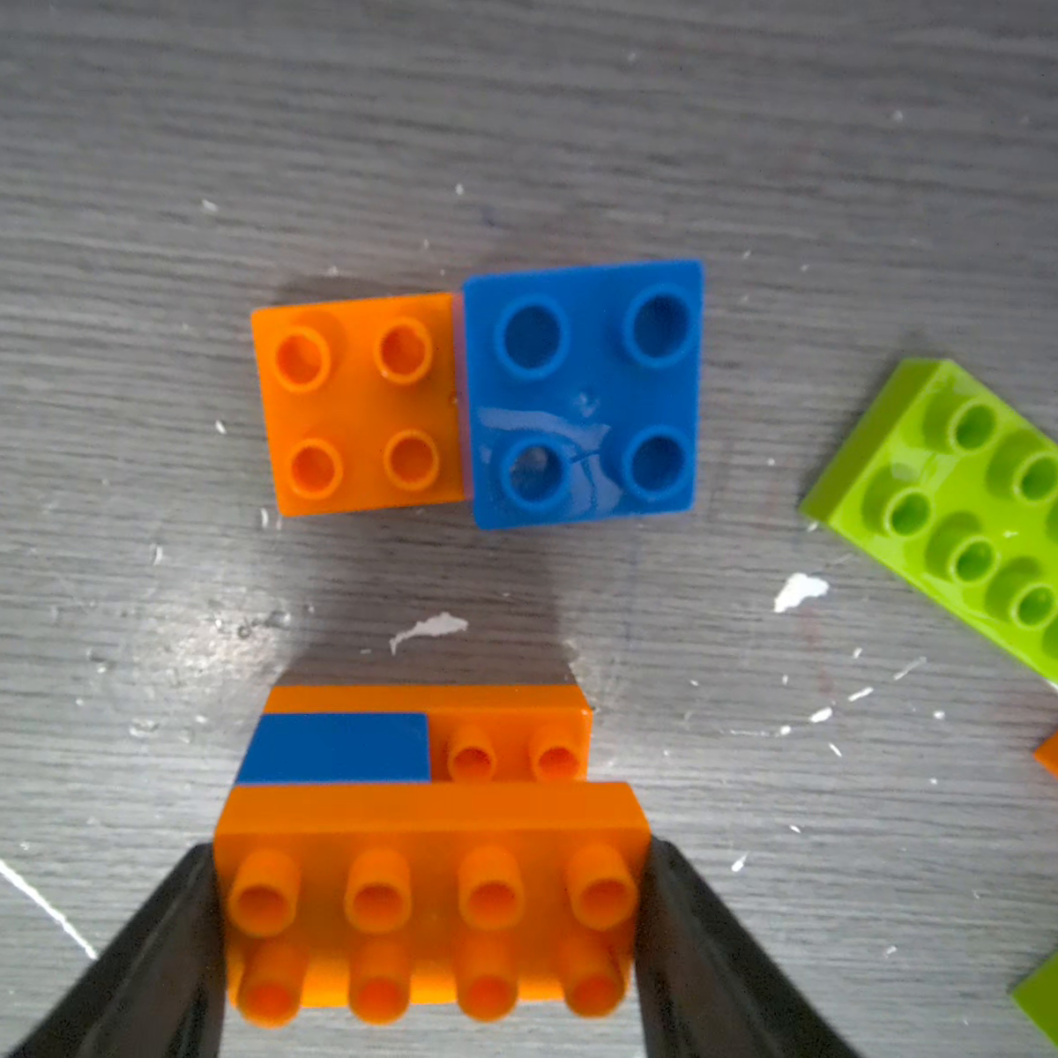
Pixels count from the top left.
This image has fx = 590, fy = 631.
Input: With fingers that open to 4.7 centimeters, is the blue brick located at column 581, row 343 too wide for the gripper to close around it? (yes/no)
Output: No
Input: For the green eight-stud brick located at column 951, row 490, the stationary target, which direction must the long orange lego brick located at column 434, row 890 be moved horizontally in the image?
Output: Right
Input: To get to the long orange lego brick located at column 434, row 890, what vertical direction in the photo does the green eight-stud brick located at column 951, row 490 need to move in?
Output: Down
